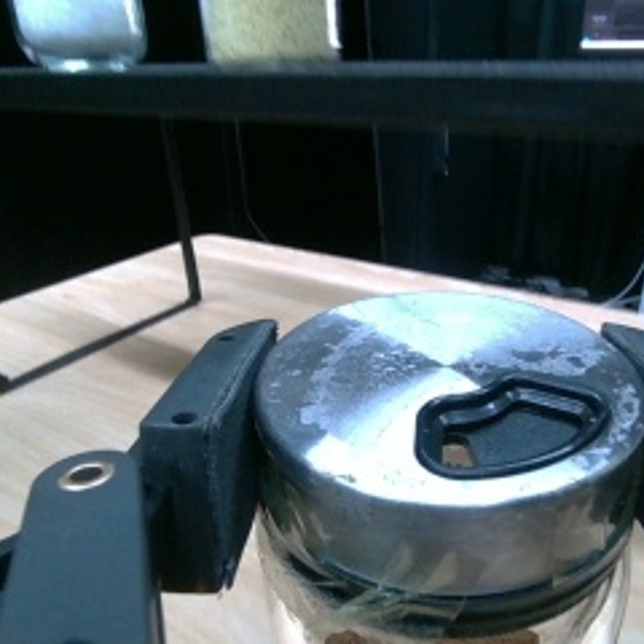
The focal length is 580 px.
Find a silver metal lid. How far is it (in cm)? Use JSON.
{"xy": [417, 382], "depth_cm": 8.2}
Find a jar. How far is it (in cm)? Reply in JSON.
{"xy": [76, 33], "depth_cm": 26.8}
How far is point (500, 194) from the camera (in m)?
2.168
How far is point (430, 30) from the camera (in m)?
1.488
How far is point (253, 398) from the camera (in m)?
0.082
